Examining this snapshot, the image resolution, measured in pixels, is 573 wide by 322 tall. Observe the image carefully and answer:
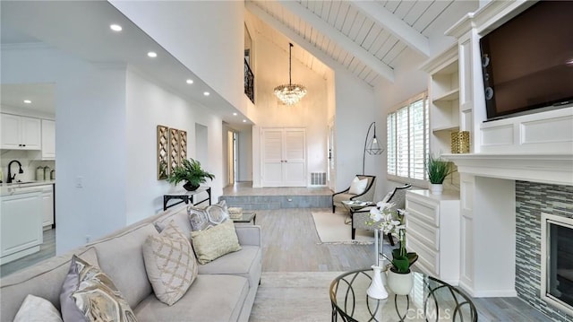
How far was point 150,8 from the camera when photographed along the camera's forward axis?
8.46 ft

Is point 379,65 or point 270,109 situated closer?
point 379,65

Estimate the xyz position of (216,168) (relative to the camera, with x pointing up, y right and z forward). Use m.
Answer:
(-0.19, -1.83, 7.29)

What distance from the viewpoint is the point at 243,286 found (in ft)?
6.38

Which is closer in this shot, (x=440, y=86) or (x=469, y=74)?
(x=469, y=74)

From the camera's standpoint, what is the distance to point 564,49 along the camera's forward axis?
1.79 m

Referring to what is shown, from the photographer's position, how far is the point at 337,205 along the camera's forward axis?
21.1 ft

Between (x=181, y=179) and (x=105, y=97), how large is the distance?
5.22 feet

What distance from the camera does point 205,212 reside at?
2.62 m

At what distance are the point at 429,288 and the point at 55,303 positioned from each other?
217 centimetres

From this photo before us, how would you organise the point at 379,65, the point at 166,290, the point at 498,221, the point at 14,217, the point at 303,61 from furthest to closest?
the point at 303,61
the point at 379,65
the point at 14,217
the point at 498,221
the point at 166,290

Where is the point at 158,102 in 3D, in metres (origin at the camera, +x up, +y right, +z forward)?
(0.88, -1.94, 4.21)

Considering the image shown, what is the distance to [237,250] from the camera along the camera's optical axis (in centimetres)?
256

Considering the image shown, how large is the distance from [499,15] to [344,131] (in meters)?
5.09

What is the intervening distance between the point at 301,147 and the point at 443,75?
19.2ft

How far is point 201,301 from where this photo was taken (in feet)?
5.45

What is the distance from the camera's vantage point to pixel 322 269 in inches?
130

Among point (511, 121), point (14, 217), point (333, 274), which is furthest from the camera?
point (14, 217)

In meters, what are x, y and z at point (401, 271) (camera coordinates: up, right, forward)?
(-0.70, 0.73, 1.78)

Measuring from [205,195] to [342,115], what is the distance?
400cm

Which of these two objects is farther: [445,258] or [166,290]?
[445,258]

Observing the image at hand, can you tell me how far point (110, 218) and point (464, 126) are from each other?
4083 mm

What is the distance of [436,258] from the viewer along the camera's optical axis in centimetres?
291
